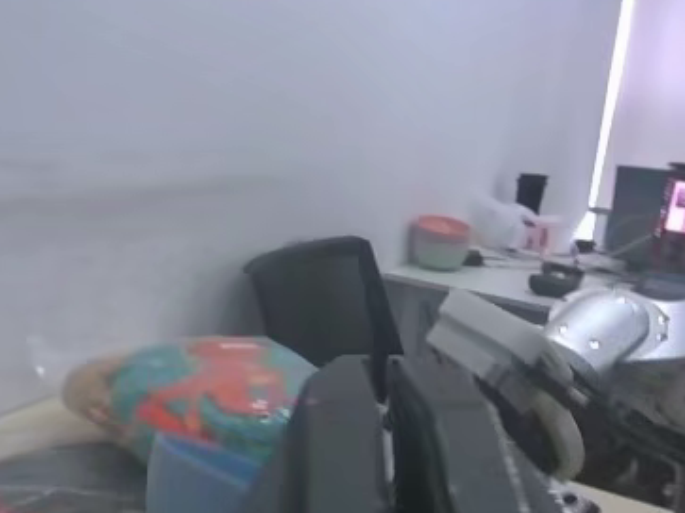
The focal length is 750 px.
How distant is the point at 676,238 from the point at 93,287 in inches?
47.93

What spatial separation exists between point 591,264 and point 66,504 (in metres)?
1.433

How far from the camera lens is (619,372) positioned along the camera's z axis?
1.175 feet

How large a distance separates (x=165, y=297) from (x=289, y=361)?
27.2 cm

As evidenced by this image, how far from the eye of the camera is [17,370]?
2.465ft

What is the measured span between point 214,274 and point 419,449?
3.051 feet

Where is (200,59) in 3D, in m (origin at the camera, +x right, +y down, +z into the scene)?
(-0.168, -0.231, 0.904)

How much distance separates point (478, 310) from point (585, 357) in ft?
0.187

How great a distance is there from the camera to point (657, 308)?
381 mm

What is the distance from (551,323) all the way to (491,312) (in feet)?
0.109

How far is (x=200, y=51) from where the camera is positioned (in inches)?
35.51

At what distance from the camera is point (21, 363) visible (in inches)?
29.73

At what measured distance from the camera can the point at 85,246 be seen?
81.1 cm

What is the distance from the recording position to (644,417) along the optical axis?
36.6 centimetres

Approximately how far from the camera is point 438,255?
150.6cm

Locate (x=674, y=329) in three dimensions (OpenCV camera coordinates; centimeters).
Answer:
(16.2, 3.6, 36.4)

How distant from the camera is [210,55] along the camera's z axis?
3.007 feet

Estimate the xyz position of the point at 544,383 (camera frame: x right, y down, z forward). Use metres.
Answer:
(0.099, 0.063, 0.364)
